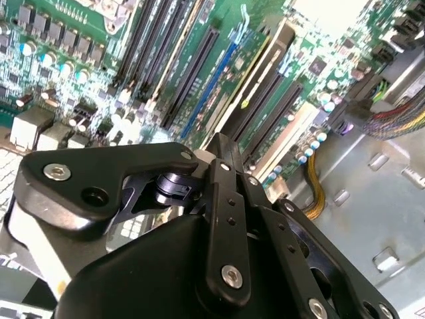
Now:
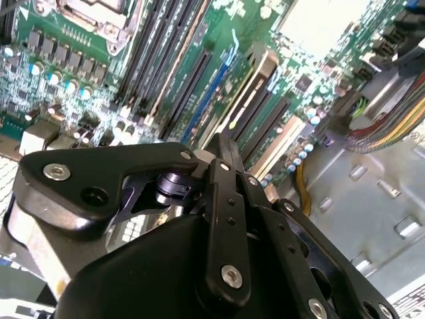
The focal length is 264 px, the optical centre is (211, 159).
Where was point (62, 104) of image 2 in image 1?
[57, 89]
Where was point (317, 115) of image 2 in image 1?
[331, 101]
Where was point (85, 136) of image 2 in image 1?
[82, 124]
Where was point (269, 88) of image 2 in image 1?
[280, 71]
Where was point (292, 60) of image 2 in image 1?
[306, 40]
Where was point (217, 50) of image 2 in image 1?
[225, 28]
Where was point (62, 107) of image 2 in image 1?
[57, 92]
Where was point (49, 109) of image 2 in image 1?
[42, 94]
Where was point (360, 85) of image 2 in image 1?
[379, 67]
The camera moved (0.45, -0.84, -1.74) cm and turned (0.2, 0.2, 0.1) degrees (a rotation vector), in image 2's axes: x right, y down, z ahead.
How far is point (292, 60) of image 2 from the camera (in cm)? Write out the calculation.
Match in image 1: (306, 40)
Lens distortion: small
With the camera's turn undone = (306, 40) rotated by (-0.2, -0.2, -0.1) degrees = (305, 41)
Shift in y = 41 - 60 = -19 px
Pixels from centre = 41 - 159 = -118 px
Depth = (focal length × move down - pixels from centre × move ahead) / shift = (264 × (-0.84) - (-118) × (-1.74)) / (-19) = (-221.76 - 205.32) / (-19) = -427.08 / (-19) = 22.5 cm
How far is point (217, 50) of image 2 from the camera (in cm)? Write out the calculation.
Match in image 1: (225, 28)
Lens distortion: small
With the camera's turn undone = (225, 28) rotated by (-0.2, -0.2, -0.1) degrees = (224, 29)
Shift in y = 29 - 50 = -21 px
Pixels from centre = 29 - 159 = -130 px
Depth = (focal length × move down - pixels from centre × move ahead) / shift = (264 × (-0.84) - (-130) × (-1.74)) / (-21) = (-221.76 - 226.2) / (-21) = -447.96 / (-21) = 21.3 cm
